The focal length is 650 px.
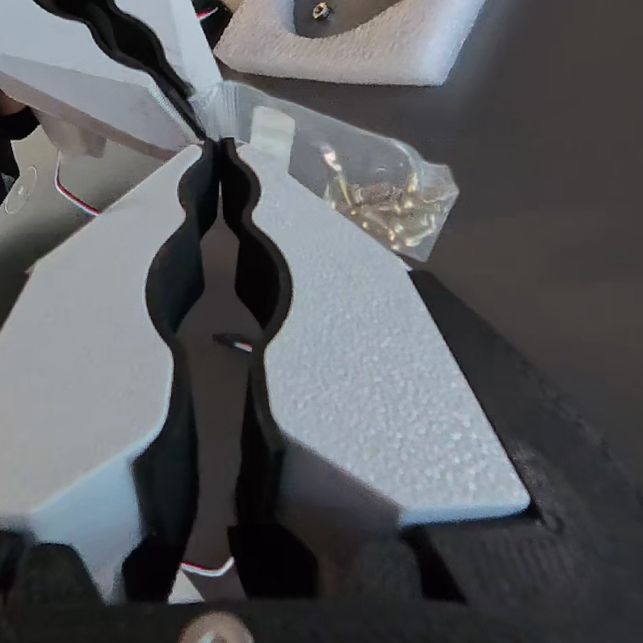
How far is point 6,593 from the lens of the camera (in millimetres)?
61

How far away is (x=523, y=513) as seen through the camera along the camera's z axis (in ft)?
0.238

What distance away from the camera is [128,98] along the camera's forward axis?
145 mm

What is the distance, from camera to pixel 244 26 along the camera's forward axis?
263 millimetres

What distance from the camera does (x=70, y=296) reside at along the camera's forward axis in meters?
0.088
